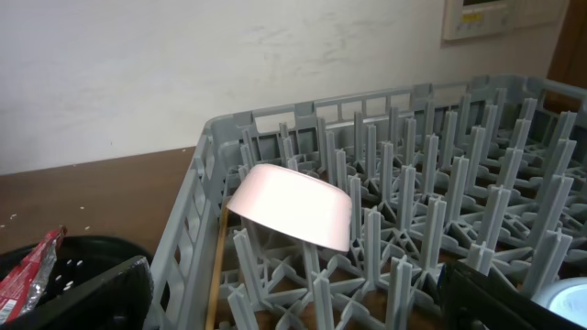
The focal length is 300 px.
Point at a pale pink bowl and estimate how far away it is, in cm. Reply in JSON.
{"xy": [282, 198], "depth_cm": 23.7}
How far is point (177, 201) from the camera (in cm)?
27.1
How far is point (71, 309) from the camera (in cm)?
6.2
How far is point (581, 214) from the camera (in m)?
0.300
